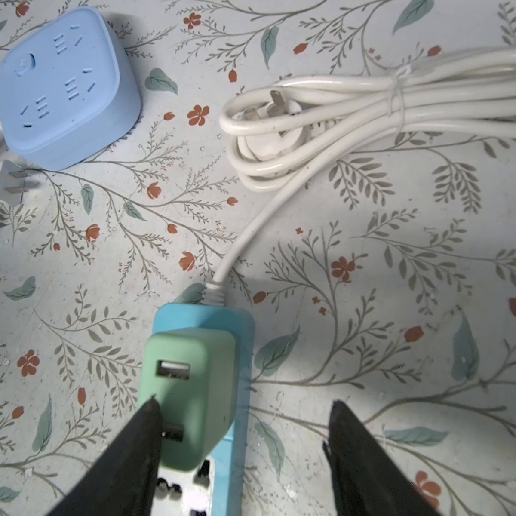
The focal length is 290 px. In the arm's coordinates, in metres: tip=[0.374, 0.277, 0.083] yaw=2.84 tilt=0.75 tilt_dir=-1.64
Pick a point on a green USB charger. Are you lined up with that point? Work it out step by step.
Green USB charger: at (190, 357)
Spot straight below the gripper: (269, 381)
Error right in the image ≈ -0.017 m
Error up in the image ≈ 0.018 m
Image right, in the arm's axes = (cos(yaw), sin(yaw)) = (cos(2.84), sin(2.84)) = (-0.955, 0.297)
Image up, in the arm's axes = (-sin(yaw), cos(yaw)) = (-0.297, -0.955)
Move = error right * image right + error up * image up = -0.017 * (-0.955, 0.297) + 0.018 * (-0.297, -0.955) = (0.011, -0.022) m
Goal = tip + move = (0.374, 0.277) + (0.011, -0.022) = (0.385, 0.255) m
Distance to move = sqrt(0.011^2 + (-0.022)^2) = 0.025 m
Lined up (within 0.02 m)? 0.025 >= 0.02, so no
